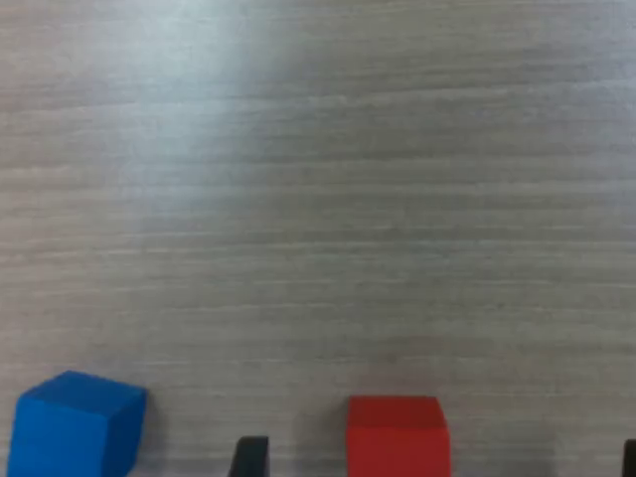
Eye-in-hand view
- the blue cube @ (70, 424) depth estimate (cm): 15.7
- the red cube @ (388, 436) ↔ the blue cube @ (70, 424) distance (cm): 8.1
